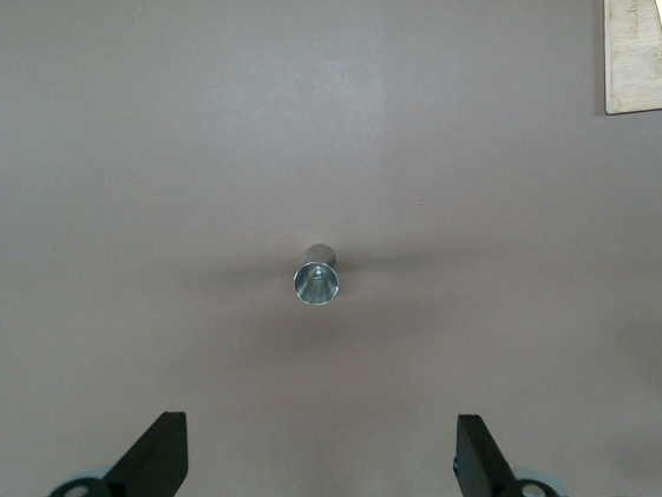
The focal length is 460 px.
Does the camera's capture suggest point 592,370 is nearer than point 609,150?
No

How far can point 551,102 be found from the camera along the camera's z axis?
55.8 centimetres

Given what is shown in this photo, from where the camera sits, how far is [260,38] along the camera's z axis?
548mm

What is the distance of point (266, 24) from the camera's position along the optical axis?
54.5cm

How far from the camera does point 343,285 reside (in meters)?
0.609

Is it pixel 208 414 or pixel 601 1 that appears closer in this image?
pixel 601 1

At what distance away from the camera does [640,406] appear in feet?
2.108

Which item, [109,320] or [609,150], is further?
[109,320]

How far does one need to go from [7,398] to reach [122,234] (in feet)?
0.943

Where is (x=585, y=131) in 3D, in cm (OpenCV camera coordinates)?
(32.6, -14.9, 56.5)

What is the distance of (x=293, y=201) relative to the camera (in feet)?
1.927

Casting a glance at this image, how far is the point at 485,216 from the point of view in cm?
58.9

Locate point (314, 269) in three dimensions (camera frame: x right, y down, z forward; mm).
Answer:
(-17, 23, 498)

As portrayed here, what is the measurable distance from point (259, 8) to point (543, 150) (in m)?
0.391

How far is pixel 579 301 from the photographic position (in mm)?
611

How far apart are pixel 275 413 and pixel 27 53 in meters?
0.549

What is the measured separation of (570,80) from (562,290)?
0.274 metres

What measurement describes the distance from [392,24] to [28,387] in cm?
67.6

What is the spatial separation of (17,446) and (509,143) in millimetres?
787

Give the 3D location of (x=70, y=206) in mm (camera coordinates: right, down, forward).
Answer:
(-329, -54, 590)

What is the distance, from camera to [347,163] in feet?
1.894
